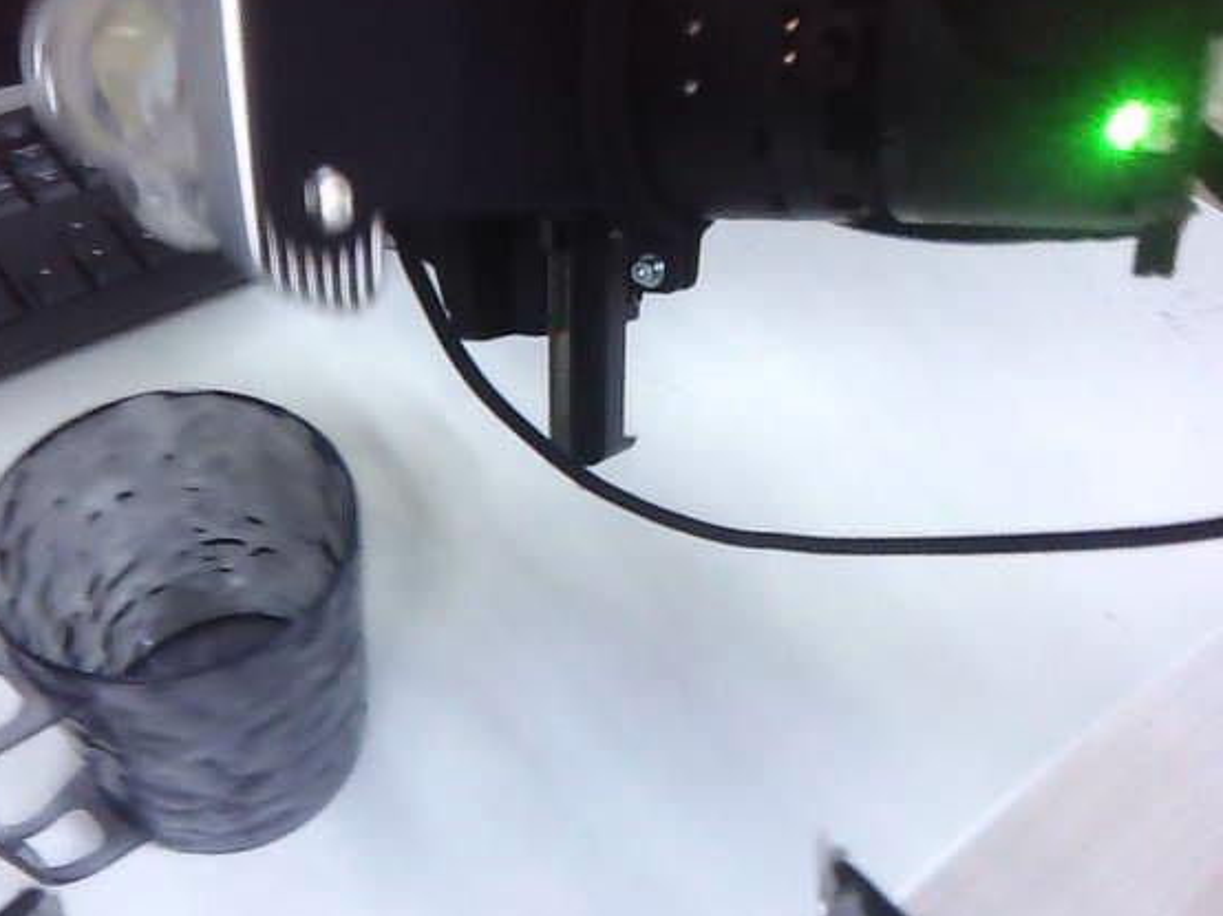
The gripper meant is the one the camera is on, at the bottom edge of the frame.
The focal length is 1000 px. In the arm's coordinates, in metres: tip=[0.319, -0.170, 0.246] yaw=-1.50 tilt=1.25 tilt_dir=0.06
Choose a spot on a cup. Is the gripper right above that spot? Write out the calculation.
Cup: pixel (175, 614)
Going straight down, the gripper lands: below the image
Error right in the image ≈ -0.090 m
Error up in the image ≈ 0.139 m
Image right, in the arm's axes = (cos(yaw), sin(yaw)) = (cos(-1.50), sin(-1.50)) = (0.071, -0.997)
Image up, in the arm's axes = (-sin(yaw), cos(yaw)) = (0.997, 0.071)
Move = error right * image right + error up * image up = -0.090 * (0.071, -0.997) + 0.139 * (0.997, 0.071) = (0.132, 0.100) m
Goal = tip + move = (0.319, -0.170) + (0.132, 0.100) = (0.451, -0.070) m
Length of the move = sqrt(0.132^2 + 0.100^2) = 0.166 m
Lined up (within 0.02 m)? 0.166 >= 0.02, so no
